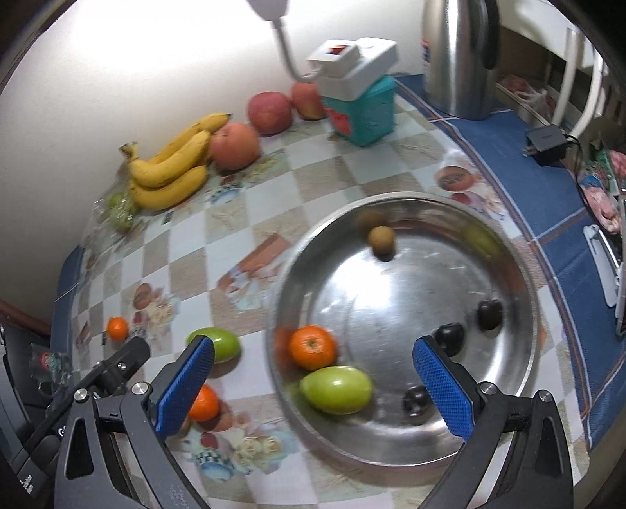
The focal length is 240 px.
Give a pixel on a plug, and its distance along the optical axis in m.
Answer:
[358, 70], 0.172 m

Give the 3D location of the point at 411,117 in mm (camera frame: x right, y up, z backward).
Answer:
(146, 224, -281)

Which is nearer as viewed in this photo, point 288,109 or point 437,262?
point 437,262

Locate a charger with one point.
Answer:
[545, 142]

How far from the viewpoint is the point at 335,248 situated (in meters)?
0.217

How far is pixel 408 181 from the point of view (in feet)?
0.784

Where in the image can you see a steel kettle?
(461, 58)

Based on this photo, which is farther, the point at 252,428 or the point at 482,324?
the point at 252,428

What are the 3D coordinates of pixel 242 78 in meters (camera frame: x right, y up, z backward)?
(-0.117, 0.323, -0.300)

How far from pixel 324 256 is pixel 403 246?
0.075m

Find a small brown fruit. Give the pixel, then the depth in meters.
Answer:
(380, 239), 0.201 meters

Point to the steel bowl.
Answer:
(524, 274)

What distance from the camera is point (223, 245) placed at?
27.0cm

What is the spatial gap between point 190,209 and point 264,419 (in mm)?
291

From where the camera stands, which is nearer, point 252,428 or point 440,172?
point 252,428

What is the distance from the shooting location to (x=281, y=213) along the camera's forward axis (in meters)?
0.263

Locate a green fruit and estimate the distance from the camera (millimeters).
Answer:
[335, 390], 153 millimeters

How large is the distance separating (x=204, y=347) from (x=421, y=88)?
48.5cm

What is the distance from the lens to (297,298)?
0.207 m

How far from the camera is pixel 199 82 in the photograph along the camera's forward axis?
11.21 inches

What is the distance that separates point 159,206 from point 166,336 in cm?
21.2

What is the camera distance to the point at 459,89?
0.741ft

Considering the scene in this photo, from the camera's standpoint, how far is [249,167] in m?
0.314
